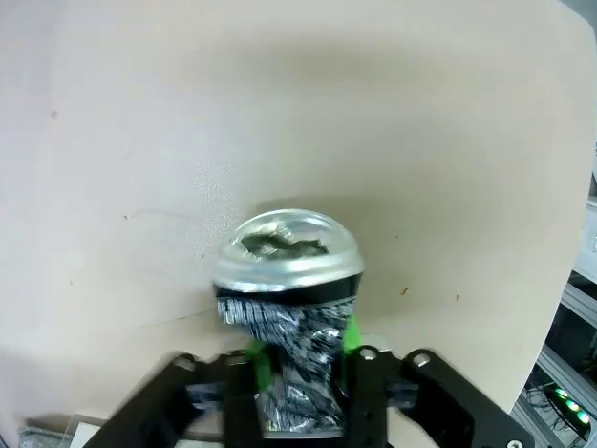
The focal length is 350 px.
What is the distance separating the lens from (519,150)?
0.159 meters

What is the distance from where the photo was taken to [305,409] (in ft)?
0.374

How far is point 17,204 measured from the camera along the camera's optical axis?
0.145 m

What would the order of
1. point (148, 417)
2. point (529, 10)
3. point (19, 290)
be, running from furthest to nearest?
point (19, 290), point (529, 10), point (148, 417)

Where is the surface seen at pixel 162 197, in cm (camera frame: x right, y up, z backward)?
(-6.3, 1.3, -15.2)

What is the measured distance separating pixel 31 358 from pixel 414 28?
0.301m

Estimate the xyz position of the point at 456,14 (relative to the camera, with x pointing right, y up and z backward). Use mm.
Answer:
(79, 105, -138)

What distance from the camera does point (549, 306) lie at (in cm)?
19.1

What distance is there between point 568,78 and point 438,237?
0.133m

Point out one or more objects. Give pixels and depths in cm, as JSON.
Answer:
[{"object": "dark can", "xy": [291, 309], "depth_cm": 10.9}]

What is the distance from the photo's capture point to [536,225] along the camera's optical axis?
0.173m

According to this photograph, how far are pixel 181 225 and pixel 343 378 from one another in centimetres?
9.9

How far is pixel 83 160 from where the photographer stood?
0.143 m

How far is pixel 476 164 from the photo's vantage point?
0.160m

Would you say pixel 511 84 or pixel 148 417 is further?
pixel 511 84

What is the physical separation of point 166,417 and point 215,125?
0.384 feet

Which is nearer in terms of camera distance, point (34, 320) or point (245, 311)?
point (245, 311)

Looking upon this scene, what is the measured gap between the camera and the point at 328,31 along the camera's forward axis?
137 millimetres
